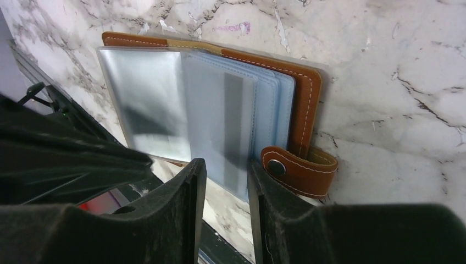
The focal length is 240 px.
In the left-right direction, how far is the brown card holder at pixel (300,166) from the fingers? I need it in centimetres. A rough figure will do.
For the brown card holder at pixel (300,166): 4 cm right.
